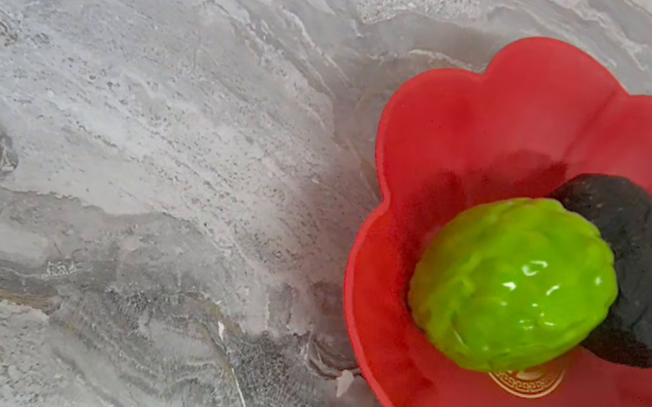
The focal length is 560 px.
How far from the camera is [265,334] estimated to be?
24.9cm

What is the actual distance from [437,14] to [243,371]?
235mm

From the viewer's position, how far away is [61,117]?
0.243 m

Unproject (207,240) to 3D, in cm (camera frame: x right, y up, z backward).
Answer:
(-5.5, -1.6, -25.3)

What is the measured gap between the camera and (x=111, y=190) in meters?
0.241

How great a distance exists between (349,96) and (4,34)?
17.2cm

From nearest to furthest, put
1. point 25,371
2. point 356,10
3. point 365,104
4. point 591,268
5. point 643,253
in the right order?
point 25,371 → point 591,268 → point 643,253 → point 365,104 → point 356,10

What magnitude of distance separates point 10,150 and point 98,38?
0.069 m

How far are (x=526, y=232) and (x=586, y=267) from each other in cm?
2.5

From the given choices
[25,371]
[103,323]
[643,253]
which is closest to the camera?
[25,371]

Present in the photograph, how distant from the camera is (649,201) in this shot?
30.1cm

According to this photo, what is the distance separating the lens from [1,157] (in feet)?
0.735

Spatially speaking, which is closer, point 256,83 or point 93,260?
point 93,260

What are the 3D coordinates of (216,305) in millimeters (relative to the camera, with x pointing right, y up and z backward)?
(-49, -42, -243)

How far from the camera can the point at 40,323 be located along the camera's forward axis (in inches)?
8.15

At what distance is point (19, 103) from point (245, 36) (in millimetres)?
119

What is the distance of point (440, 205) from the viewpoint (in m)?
0.307

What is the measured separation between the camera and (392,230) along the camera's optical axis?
0.262 meters

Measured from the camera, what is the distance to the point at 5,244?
0.695 feet

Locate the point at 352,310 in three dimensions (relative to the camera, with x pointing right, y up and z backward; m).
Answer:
(0.008, -0.038, -0.213)

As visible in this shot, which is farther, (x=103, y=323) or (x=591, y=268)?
(x=591, y=268)

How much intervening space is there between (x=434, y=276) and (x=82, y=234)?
0.153 metres

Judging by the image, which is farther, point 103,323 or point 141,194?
point 141,194
